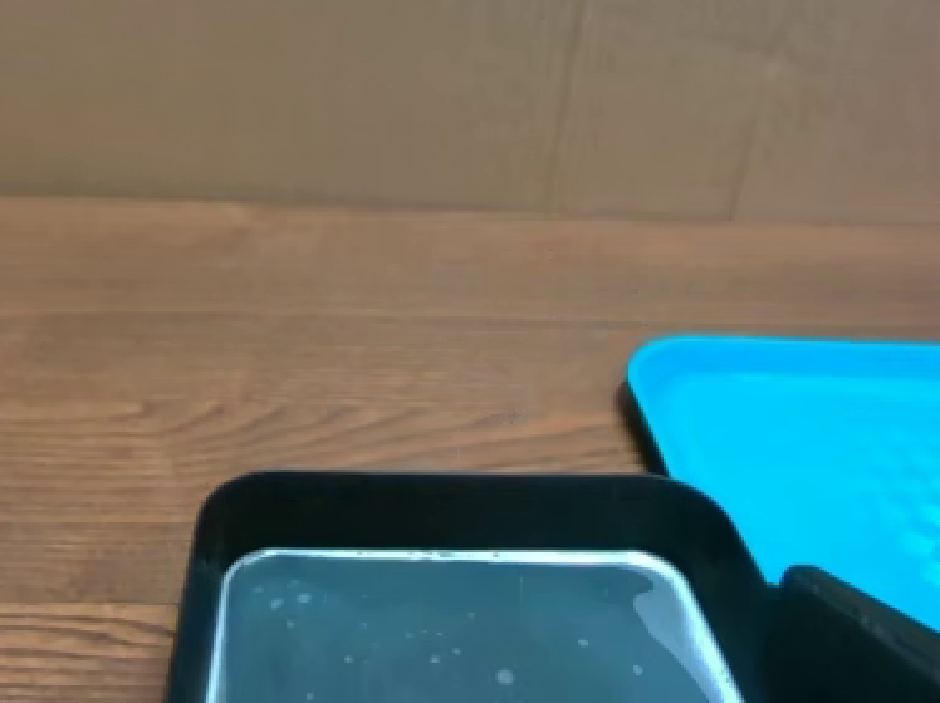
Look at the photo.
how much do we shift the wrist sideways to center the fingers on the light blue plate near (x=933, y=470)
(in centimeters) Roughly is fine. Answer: right by 26
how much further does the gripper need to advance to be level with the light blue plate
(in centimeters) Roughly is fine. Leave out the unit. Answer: 23
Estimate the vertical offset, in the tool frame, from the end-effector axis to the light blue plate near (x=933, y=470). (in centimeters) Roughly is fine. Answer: down by 16
